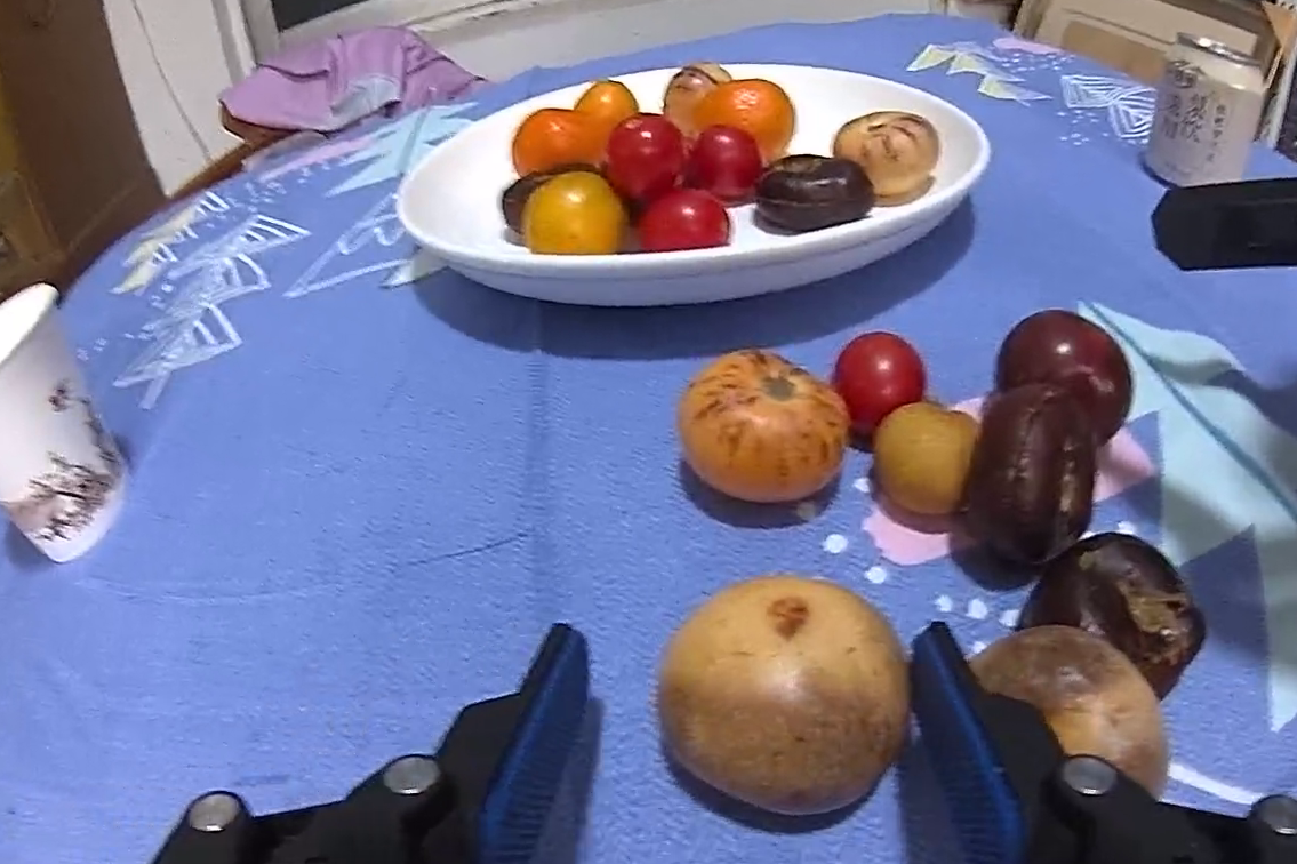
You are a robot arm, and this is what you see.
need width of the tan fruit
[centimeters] Approximately 4.3 centimetres
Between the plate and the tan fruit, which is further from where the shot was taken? The plate
